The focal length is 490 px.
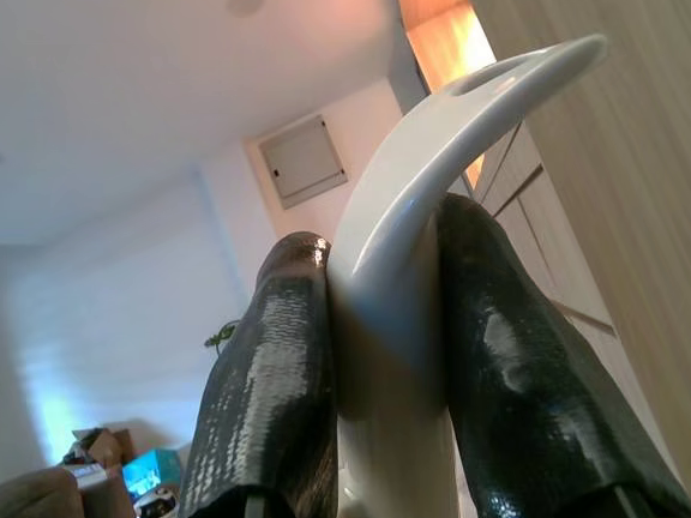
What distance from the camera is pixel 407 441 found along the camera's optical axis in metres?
0.08

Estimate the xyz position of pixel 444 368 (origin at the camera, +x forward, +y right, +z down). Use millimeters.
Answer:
(73, 15, 16)

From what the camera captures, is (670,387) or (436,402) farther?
(670,387)

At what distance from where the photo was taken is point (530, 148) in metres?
0.89

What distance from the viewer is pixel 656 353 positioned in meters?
0.81

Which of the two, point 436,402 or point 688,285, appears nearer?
point 436,402

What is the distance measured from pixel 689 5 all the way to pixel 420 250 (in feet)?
3.26

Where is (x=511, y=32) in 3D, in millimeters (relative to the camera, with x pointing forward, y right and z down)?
(861, 292, -399)

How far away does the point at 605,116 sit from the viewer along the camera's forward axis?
2.716ft

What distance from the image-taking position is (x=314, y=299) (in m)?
0.07

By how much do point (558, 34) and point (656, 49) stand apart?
155 mm

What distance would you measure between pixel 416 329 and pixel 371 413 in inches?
0.67

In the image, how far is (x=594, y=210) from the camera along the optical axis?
32.85 inches

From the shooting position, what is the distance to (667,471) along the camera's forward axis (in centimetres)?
8.3

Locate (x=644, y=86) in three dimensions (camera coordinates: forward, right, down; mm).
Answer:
(814, 495, -285)

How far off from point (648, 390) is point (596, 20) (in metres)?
0.63

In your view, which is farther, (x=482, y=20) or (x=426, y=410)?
(x=482, y=20)

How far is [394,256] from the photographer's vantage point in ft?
0.23

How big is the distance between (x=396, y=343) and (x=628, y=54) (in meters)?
0.95

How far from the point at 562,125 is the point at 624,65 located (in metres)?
0.14

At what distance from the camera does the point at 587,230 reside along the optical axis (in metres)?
0.84
